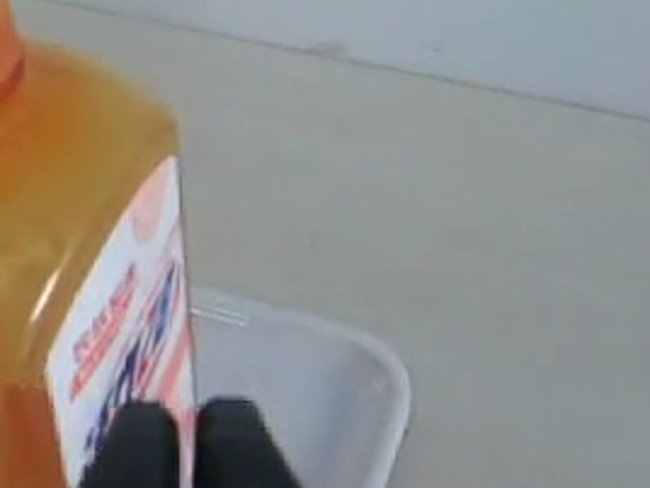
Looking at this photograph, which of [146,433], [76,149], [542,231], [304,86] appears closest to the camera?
[146,433]

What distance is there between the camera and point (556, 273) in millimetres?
509

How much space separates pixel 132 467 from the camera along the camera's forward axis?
99 mm

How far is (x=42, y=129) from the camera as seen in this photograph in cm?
22.8

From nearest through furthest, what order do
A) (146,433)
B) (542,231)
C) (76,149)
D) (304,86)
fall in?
(146,433), (76,149), (542,231), (304,86)

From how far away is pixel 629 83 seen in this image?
57.3 centimetres

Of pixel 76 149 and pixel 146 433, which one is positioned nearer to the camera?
pixel 146 433

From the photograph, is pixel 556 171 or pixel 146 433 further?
pixel 556 171

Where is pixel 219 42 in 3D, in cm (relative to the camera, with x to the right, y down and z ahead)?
(-5.7, -11.0, 64.5)

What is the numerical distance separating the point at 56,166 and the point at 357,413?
241 millimetres

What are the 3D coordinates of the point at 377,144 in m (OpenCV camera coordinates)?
(0.025, -0.048, 0.575)

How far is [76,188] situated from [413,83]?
1.324 ft

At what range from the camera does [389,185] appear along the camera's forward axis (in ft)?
1.809

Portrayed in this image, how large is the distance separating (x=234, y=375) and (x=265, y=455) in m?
0.358

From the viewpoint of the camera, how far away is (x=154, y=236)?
0.253 metres

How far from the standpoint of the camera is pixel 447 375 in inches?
18.30

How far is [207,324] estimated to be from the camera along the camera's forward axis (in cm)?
47.9

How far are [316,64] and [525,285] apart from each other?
18.9 centimetres

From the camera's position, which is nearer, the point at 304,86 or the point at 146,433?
the point at 146,433

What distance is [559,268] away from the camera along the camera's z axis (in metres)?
0.512

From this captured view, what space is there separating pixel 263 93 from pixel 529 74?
0.432ft

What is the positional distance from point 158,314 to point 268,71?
0.370 m

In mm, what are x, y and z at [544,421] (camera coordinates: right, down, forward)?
(78, 63, 449)
